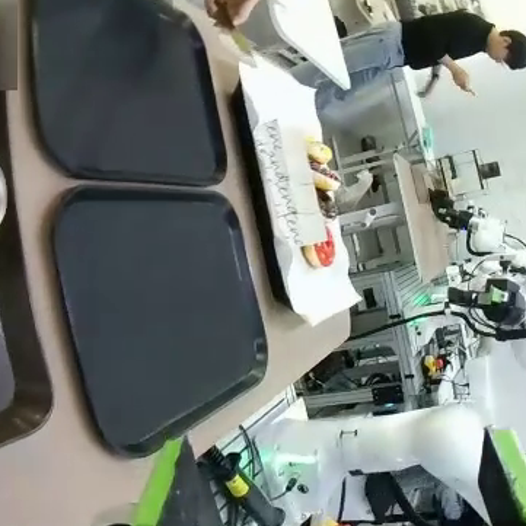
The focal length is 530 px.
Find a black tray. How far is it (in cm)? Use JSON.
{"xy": [152, 263], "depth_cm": 54.8}
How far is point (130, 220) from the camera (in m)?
0.523
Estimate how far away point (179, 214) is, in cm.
61.2
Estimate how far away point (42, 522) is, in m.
0.339
